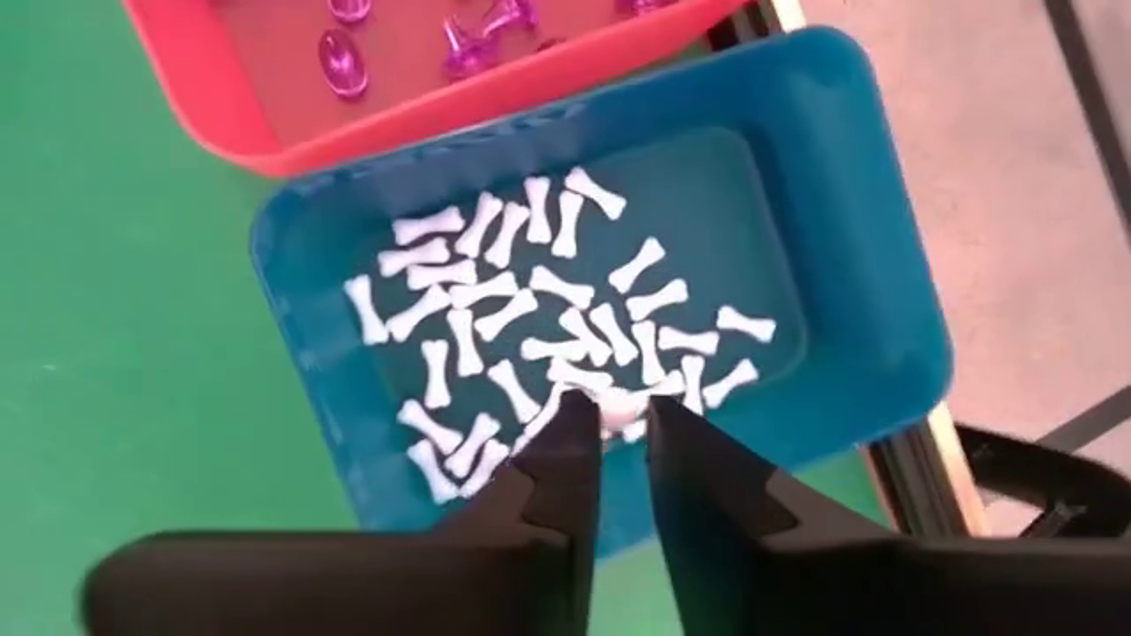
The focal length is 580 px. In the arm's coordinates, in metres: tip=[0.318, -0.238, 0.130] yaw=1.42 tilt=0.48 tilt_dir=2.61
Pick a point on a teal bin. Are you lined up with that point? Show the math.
Teal bin: pixel (831, 212)
Where the gripper would land: (537, 392)
Gap right in the picture ≈ 0.100 m
Gap up in the picture ≈ 0.066 m
Picture right, in the arm's axes = (cos(yaw), sin(yaw)) = (cos(1.42), sin(1.42)) = (0.150, 0.989)
Picture up, in the arm's axes = (-sin(yaw), cos(yaw)) = (-0.989, 0.150)
Move = gap right × picture right + gap up × picture up = 0.100 × (0.150, 0.989) + 0.066 × (-0.989, 0.150) = (-0.050, 0.109) m
Target = tip + move = (0.318, -0.238) + (-0.050, 0.109) = (0.268, -0.129) m
Distance to move = √((-0.050)² + 0.109²) = 0.120 m
Lined up (within 0.02 m)? 0.120 ≥ 0.02, so no
